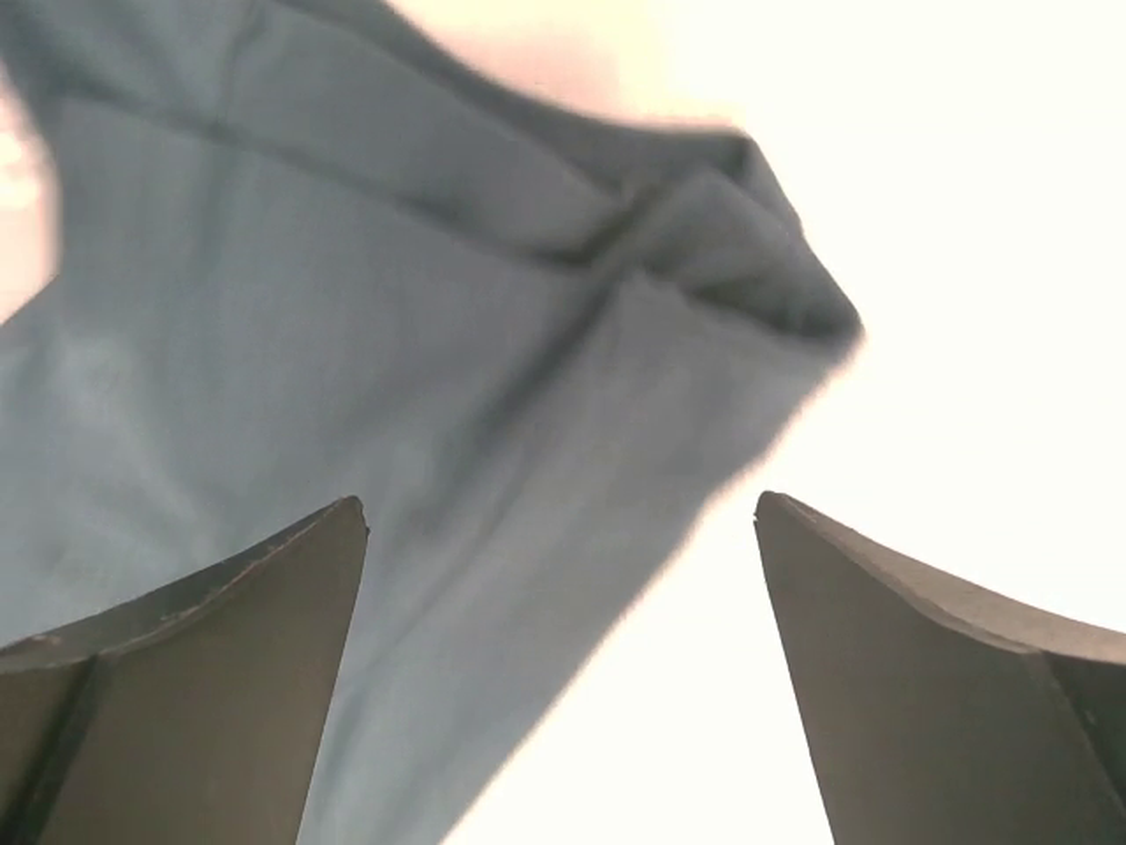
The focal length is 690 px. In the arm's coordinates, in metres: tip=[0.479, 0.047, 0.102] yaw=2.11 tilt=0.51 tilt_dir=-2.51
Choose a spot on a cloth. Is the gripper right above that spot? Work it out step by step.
Cloth: pixel (409, 286)
Going straight down, the gripper lands at: (575, 390)
Offset right in the picture ≈ -0.053 m
Offset up in the picture ≈ 0.034 m
Picture right, in the arm's axes = (cos(yaw), sin(yaw)) = (cos(2.11), sin(2.11)) = (-0.513, 0.858)
Picture up, in the arm's axes = (-sin(yaw), cos(yaw)) = (-0.858, -0.513)
Move = offset right · picture right + offset up · picture up = -0.053 · (-0.513, 0.858) + 0.034 · (-0.858, -0.513) = (-0.002, -0.063) m
Target = tip + move = (0.479, 0.047) + (-0.002, -0.063) = (0.477, -0.016) m
Length of the move = √((-0.002)² + (-0.063)²) = 0.063 m
Lined up (within 0.02 m)? 0.063 ≥ 0.02, so no
